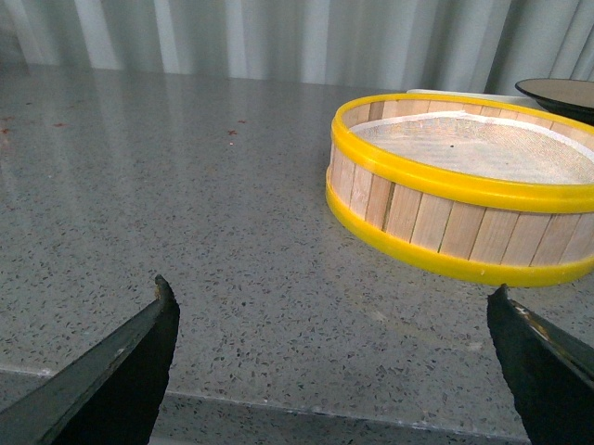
Looking at the image, how far left or right of the fingertips is the yellow-rimmed wooden steamer basket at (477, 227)? In mm, please. Roughly is fine. -> 95mm right.
